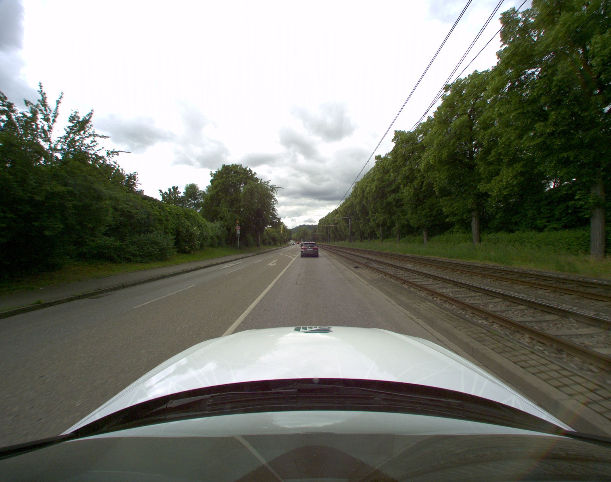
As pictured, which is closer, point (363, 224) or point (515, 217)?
point (515, 217)

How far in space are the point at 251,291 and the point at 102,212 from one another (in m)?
7.27

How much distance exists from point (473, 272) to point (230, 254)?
25.4m

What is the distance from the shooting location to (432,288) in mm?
7695

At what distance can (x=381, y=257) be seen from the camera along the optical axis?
21077 mm

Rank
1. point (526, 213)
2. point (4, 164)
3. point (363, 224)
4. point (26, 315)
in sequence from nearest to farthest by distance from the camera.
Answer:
point (26, 315) → point (4, 164) → point (526, 213) → point (363, 224)

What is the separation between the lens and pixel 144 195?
699 inches

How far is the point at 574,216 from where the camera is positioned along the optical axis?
13.0m

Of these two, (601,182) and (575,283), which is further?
(601,182)

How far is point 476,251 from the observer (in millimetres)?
15039

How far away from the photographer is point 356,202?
161ft

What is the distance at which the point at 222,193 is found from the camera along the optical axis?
4218 cm

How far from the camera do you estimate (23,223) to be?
24.9 feet

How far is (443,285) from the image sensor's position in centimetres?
788

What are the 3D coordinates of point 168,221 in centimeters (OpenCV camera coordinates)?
(-1185, -150, 1918)

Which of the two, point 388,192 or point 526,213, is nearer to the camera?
point 526,213

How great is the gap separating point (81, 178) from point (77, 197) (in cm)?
72

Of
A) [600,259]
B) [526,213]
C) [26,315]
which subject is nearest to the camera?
[26,315]

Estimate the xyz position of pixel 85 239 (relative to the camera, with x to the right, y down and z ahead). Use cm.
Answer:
(-1054, -2, 1074)

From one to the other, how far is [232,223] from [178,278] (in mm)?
24353

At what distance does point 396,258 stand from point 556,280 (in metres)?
10.7

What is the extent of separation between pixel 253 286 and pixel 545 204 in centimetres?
1803

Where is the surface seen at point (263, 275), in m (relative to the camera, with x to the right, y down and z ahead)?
(-2.08, 1.61, 10.25)
